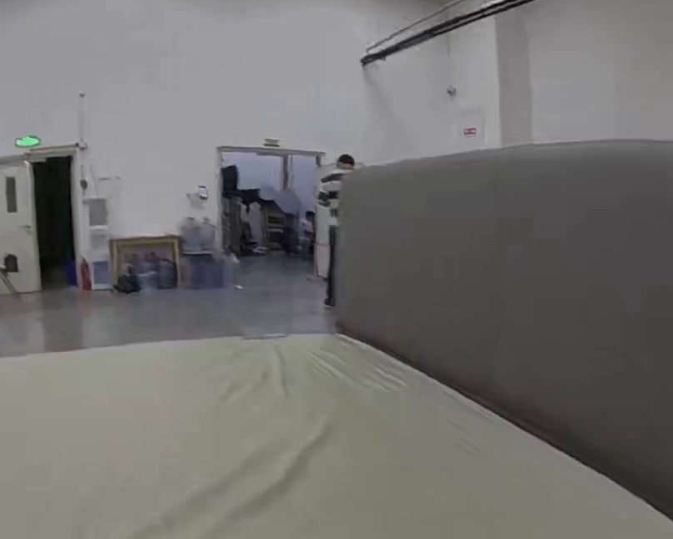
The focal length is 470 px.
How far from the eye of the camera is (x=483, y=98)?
792.0cm

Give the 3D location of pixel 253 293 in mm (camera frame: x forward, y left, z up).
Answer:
(6174, 1077, -304)

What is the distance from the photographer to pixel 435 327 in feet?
3.529

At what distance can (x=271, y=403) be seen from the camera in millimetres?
858

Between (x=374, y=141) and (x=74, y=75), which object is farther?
(x=374, y=141)

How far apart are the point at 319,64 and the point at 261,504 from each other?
816.4 cm

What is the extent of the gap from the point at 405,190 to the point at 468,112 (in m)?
7.929

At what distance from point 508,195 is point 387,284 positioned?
478mm

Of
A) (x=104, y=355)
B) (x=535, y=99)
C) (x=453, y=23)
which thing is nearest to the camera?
(x=104, y=355)

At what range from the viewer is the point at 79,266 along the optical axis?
20.788 feet

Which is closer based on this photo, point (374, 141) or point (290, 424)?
point (290, 424)

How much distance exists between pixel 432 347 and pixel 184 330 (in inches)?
128.29

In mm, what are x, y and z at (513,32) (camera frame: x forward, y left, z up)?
(7626, -3165, 4267)

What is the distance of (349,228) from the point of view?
1.448 m

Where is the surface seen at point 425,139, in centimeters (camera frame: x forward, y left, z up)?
(867.4, -165.8, 242.3)

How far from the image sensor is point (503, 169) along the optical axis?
884 mm

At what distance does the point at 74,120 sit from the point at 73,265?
228.0 centimetres

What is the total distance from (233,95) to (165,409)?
7215 millimetres

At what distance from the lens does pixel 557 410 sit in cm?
74.2

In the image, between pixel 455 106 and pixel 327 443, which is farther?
pixel 455 106

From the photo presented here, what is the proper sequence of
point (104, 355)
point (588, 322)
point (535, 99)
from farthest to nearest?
point (535, 99), point (104, 355), point (588, 322)

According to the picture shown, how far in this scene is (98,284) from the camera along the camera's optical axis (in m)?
6.374

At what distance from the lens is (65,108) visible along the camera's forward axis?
616.1 centimetres
